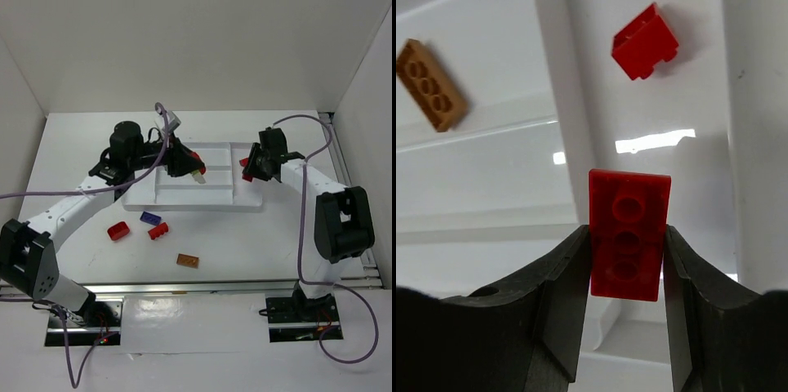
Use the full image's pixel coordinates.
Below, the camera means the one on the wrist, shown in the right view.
What's the along-axis gap between the gripper tips and the red brick near [645, 43]?
Projected onto the approach axis, the distance from the fingertips to the red brick near [645, 43] comes to 0.086 m.

how far from the tan plate near [428, 85] are the gripper tips right now
The gap between the jaw tips and the tan plate near [428, 85] is about 0.215 m.

